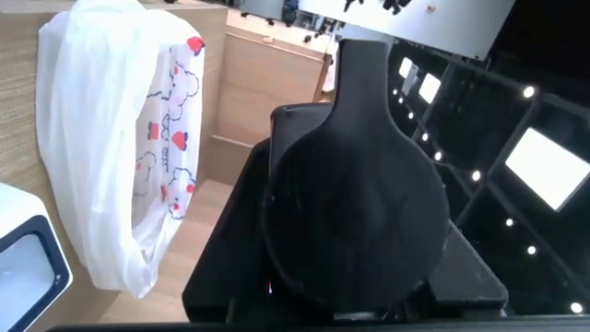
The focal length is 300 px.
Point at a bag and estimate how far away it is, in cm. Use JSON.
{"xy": [122, 51], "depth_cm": 26.9}
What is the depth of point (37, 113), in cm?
28.0
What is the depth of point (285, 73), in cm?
78.0
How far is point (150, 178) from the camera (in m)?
0.464
